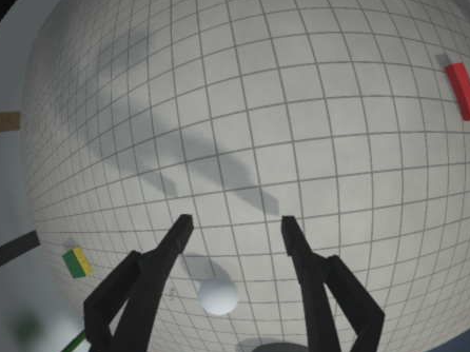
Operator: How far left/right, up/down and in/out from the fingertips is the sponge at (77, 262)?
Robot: You'd move 12.7 in left, 5.1 in down and 1.9 in forward.
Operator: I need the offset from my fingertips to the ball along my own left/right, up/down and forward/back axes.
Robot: Head 0.8 in left, 2.7 in down and 0.8 in back.
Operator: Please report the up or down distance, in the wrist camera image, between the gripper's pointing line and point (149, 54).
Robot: 6.7 in up relative to the gripper axis.
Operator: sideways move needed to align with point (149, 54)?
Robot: Roughly 4.1 in left for point (149, 54).
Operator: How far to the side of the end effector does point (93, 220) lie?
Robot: 9.4 in left, roughly.
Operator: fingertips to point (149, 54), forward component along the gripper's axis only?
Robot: Roughly 2.7 in ahead of the tips.
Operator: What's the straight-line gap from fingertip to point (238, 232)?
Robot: Approximately 1.2 in.
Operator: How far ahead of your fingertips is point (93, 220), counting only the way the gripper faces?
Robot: About 2.7 in along the axis.
